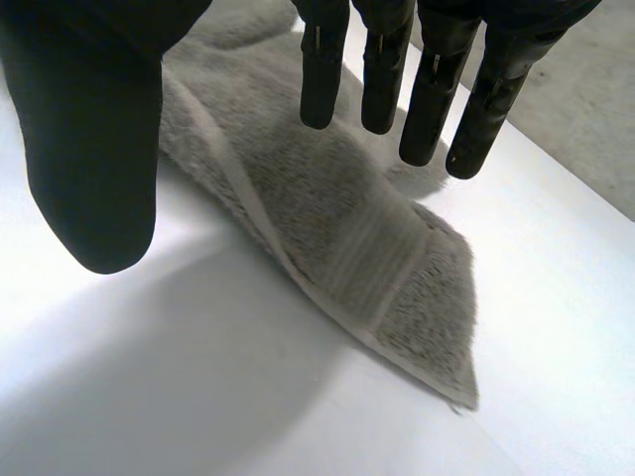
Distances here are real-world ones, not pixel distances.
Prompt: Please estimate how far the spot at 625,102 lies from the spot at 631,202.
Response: 14.3 centimeters

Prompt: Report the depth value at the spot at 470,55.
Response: 61.7 centimeters

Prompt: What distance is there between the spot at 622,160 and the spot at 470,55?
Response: 27.0 centimeters

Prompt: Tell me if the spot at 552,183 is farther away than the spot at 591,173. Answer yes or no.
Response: No

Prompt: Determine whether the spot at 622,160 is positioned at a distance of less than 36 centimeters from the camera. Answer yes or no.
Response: No

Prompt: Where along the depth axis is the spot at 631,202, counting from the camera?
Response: 56.2 centimeters

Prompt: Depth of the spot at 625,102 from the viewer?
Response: 52.9 centimeters

